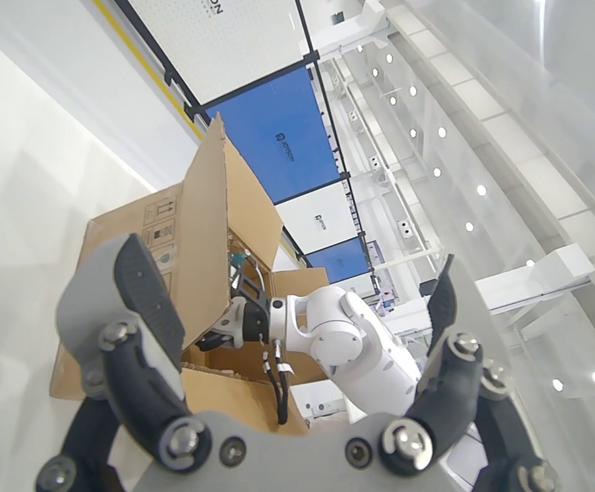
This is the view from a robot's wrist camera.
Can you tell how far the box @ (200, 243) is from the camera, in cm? 27.8 centimeters
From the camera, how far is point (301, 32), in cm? 214.6 centimeters
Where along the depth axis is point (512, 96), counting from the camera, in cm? 527.8 centimeters
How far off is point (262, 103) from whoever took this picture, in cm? 255.7 centimeters
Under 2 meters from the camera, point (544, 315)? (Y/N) N
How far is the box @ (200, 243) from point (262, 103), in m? 2.601 meters
